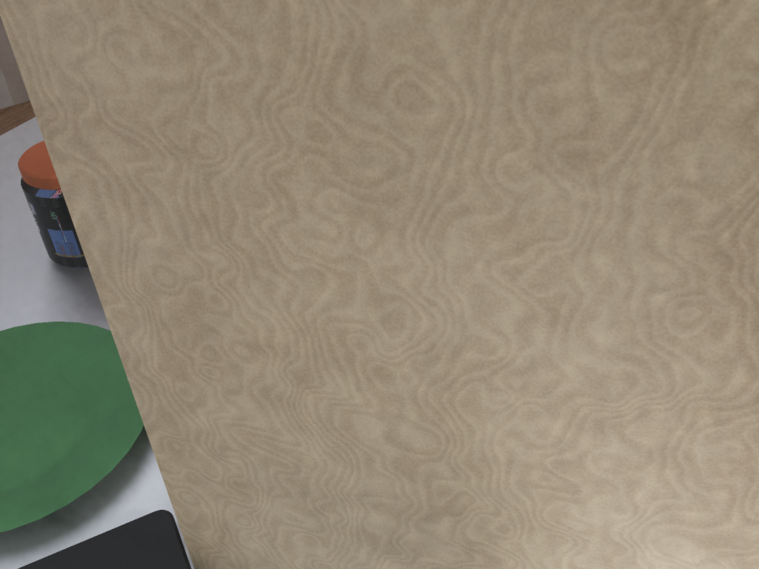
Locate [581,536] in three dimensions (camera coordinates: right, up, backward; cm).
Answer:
(8.9, -11.1, -31.9)

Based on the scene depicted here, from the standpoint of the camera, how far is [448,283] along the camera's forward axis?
0.250m

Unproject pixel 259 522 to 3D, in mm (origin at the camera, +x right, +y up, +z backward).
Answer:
(-66, -131, -398)

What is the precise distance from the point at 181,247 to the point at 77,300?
0.434 metres

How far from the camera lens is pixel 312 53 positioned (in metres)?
0.210

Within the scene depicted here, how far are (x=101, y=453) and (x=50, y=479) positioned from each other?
0.123ft

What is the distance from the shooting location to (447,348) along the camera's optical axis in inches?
10.64

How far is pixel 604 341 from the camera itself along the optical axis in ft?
0.808

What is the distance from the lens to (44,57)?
24.0 cm

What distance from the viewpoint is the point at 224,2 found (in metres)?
0.208

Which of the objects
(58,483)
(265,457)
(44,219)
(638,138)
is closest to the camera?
(638,138)

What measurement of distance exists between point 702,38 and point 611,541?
0.222 meters

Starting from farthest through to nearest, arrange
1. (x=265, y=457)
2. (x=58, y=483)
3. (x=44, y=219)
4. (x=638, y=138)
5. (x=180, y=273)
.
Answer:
(x=44, y=219) > (x=58, y=483) > (x=265, y=457) > (x=180, y=273) > (x=638, y=138)

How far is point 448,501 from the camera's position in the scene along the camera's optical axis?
1.092ft

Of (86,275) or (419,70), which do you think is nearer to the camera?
(419,70)

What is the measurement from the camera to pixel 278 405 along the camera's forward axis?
324 mm

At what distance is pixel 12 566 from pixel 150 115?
1.188 ft

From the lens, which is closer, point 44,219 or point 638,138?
point 638,138

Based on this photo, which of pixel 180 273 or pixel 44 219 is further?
pixel 44 219

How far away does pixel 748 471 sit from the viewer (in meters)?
0.265

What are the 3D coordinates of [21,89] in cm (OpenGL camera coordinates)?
(-146.3, 79.7, -295.5)

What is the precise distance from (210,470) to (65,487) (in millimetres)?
176

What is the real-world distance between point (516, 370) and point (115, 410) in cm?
38.3
